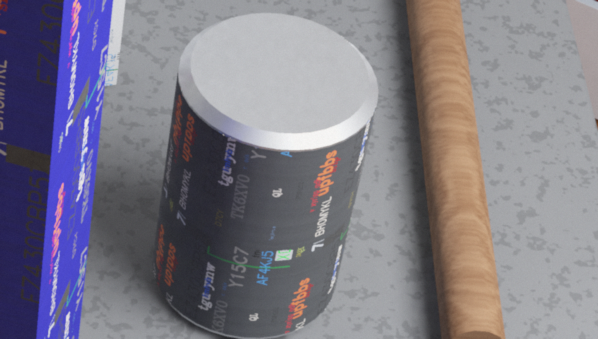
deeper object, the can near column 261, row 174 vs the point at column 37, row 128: The can near column 261, row 174.
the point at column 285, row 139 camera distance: 28.8 inches.
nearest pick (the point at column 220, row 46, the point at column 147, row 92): The point at column 220, row 46.
